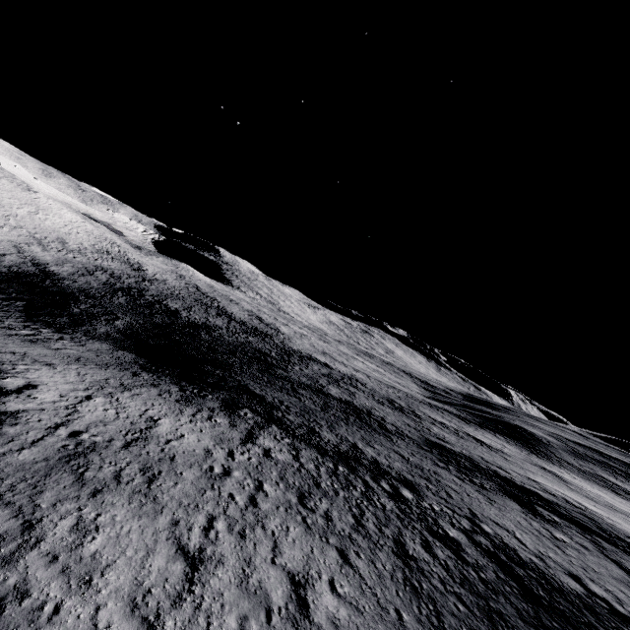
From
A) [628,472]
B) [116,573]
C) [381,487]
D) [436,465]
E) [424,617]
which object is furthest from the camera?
[628,472]

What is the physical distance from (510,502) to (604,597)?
29.7 feet

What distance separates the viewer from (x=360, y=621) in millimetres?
8953

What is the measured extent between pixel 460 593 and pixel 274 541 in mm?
7317

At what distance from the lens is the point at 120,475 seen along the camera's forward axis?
1150 cm

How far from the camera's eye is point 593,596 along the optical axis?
14.3m

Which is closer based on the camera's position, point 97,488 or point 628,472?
point 97,488

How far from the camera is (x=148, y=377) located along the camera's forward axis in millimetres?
27766

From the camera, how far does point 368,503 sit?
54.1ft

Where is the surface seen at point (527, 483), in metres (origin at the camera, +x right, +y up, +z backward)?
(20.50, -16.31, -30.44)

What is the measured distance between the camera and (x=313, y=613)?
863 cm

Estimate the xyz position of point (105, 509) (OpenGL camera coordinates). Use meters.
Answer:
(-6.35, -5.90, -9.56)

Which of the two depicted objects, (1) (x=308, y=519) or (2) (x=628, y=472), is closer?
(1) (x=308, y=519)

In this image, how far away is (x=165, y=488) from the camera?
11.7 meters

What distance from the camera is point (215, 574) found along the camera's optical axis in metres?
8.70

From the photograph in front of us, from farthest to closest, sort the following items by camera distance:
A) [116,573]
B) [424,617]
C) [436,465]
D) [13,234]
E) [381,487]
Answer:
[13,234] > [436,465] > [381,487] > [424,617] > [116,573]

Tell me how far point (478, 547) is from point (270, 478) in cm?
1079

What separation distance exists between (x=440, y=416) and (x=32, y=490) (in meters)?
59.5

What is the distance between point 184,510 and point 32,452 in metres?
5.76

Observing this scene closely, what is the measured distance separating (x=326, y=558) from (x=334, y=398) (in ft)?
101

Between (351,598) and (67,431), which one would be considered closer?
(351,598)

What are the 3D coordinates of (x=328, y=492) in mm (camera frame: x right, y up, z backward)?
(680, -9096, -16125)

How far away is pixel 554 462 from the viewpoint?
183 feet
